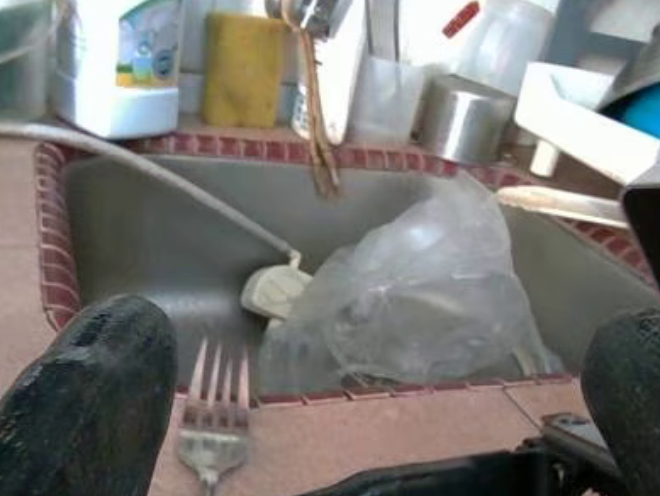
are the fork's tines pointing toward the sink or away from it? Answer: the tines are pointing toward the sink.
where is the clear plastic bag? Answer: it's in the sink.
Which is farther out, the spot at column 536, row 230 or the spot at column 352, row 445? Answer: the spot at column 536, row 230
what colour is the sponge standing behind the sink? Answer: yellow
